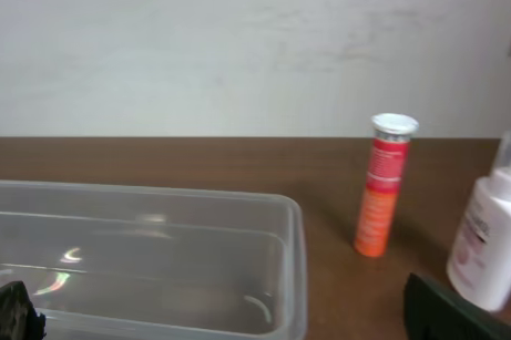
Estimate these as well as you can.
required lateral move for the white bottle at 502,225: Right.
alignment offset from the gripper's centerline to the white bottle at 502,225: Right 8.3 inches, down 2.7 inches.
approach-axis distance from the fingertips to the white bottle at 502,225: 5.6 inches.
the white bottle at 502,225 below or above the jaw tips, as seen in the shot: Above.
